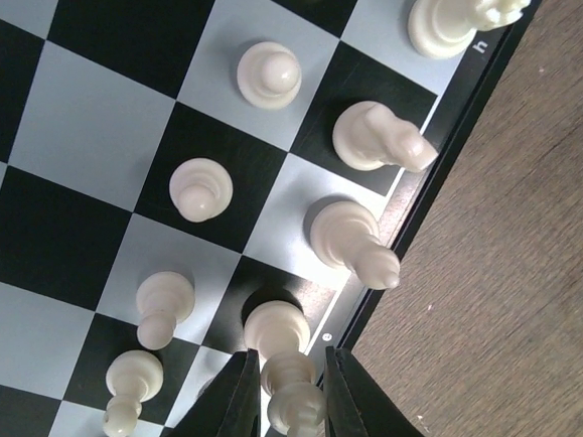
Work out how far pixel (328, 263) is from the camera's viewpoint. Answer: 11 cm
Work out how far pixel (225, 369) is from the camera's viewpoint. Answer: 8 cm
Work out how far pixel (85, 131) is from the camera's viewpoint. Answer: 10 cm
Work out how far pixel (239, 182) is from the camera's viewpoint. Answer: 11 cm
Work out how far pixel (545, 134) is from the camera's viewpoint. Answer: 14 cm
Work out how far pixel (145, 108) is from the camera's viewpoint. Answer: 10 cm
